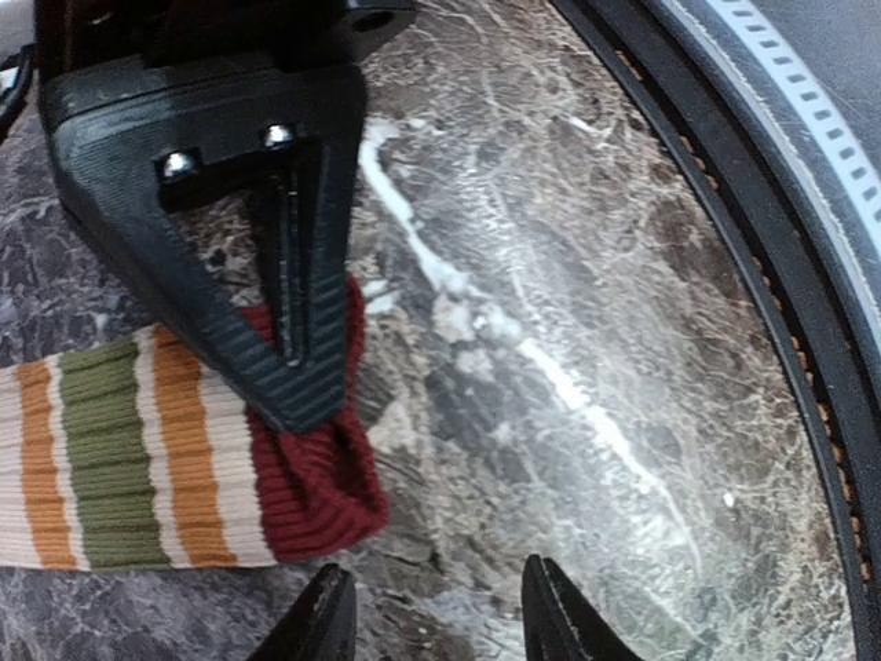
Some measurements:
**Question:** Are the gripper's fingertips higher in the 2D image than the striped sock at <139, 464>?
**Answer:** No

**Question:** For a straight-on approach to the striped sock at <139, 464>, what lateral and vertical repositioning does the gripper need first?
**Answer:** 8.4 centimeters to the left and 0.7 centimeters up

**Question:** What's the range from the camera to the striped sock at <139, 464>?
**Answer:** Approx. 11.2 centimeters

